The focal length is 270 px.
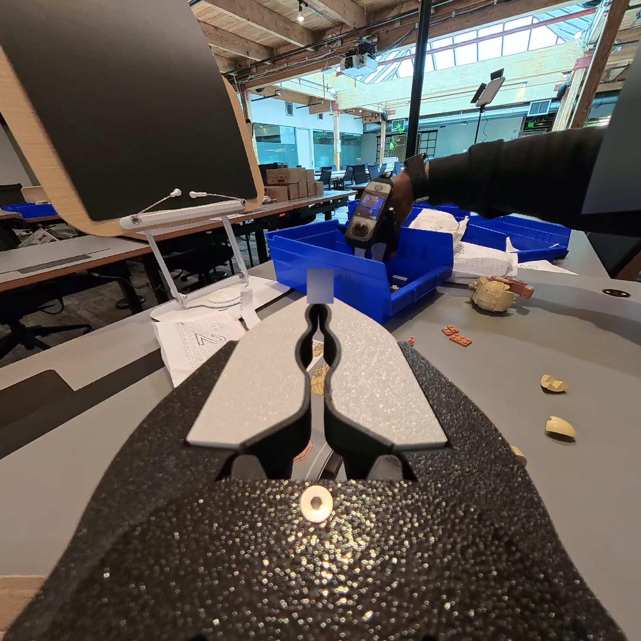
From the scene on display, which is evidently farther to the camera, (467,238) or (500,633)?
(467,238)

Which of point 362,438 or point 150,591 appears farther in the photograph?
point 362,438

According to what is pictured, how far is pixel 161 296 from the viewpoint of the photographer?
6.120 feet

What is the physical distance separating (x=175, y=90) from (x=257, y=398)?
574 mm

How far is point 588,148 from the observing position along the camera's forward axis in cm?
32.4

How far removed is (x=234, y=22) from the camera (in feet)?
16.224

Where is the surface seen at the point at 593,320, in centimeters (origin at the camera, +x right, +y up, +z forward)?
(40.0, 0.0, 39.3)

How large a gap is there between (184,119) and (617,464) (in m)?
0.680

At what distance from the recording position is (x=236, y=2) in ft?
13.802

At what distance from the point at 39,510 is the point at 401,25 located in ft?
24.311

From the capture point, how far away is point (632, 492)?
0.195 m

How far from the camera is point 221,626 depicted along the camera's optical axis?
3.7 cm

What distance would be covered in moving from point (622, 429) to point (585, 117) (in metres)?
6.054

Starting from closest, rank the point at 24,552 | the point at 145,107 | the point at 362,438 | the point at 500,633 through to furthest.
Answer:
the point at 500,633
the point at 362,438
the point at 24,552
the point at 145,107

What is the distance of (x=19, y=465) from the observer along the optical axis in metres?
0.236

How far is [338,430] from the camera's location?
0.230ft

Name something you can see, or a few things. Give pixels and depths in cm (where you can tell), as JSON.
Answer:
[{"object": "grey table", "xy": [573, 347], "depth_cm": 34.3}, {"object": "white stand", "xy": [209, 295], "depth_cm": 51.3}, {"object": "bin", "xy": [330, 269]}, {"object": "printed paper bag", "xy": [195, 341], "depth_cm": 35.8}, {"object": "instruction booklet", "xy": [320, 379]}, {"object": "partly built tan model", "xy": [493, 295], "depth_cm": 40.8}]

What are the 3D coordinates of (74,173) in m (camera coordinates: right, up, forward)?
(-0.321, 0.192, 0.351)
